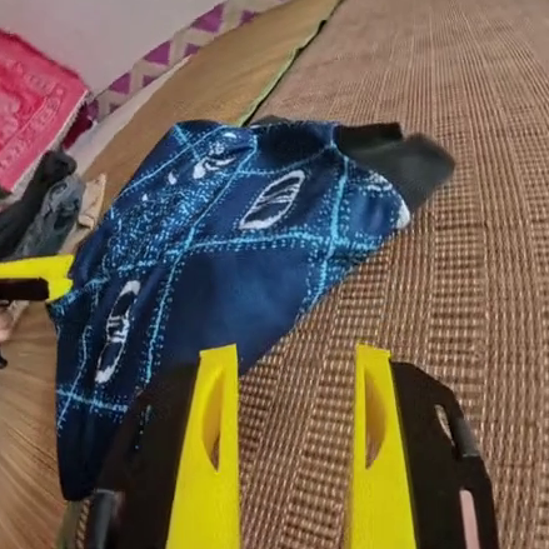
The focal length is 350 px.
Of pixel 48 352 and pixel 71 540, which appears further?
pixel 48 352

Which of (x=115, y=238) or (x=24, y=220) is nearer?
(x=115, y=238)

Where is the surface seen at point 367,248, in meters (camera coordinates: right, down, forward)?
(0.082, -0.025, 0.316)

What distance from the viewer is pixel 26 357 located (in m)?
0.624

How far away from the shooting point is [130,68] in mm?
2144

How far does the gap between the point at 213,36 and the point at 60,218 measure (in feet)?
5.304

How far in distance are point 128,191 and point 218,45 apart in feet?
4.858

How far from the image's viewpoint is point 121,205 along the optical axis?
0.496m

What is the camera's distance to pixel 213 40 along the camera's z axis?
6.001ft

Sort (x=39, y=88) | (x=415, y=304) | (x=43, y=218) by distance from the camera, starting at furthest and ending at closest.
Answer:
(x=39, y=88), (x=43, y=218), (x=415, y=304)

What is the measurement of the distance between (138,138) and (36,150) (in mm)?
1593

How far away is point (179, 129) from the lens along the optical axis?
527mm

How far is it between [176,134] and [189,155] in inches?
2.21

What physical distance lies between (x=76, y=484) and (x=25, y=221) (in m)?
0.731

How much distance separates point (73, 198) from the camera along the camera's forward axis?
0.815m

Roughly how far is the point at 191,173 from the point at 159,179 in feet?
0.177

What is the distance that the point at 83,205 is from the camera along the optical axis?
2.837ft

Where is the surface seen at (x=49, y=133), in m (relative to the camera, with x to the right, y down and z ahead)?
(-1.554, -1.051, 2.175)

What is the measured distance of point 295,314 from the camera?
0.310m

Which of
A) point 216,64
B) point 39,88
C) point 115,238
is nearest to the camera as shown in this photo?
point 115,238

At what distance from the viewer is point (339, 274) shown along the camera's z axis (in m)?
0.314

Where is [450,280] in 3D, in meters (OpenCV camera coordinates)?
(0.140, 0.001, 0.264)

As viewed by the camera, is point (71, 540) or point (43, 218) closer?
point (71, 540)
